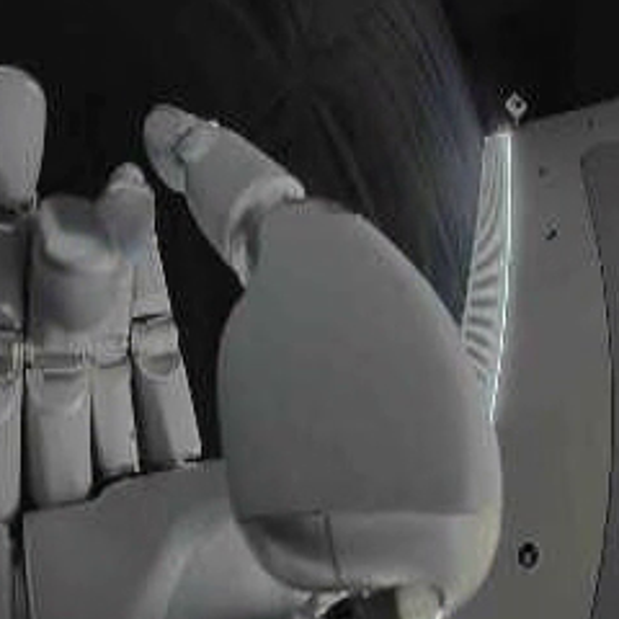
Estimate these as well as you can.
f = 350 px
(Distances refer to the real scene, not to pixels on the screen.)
Prompt: Measure point (408,3) to point (357,168), straight line. No need to be exact.
Response: 110 cm

Prompt: If you measured from the camera, how much farther would point (408,3) be than point (228,47)? No need to be exact.
Response: 89 cm

Prompt: How far into the scene is point (357,168), counting from the camera? No need to be exact.
Response: 114 cm

Prompt: What's the 3D distance point (334,21) to point (395,143)? No need to be exact.
Response: 48 cm

Prompt: How far off is point (395,143) from whoever took this picture? No need to be exact.
Response: 137 cm

Prompt: How far is point (230,101) from me, looking through this camera? No need to be exact.
Response: 72 cm

Prompt: How far back from the lens is point (370,3)? No need to be exact.
Response: 126 cm

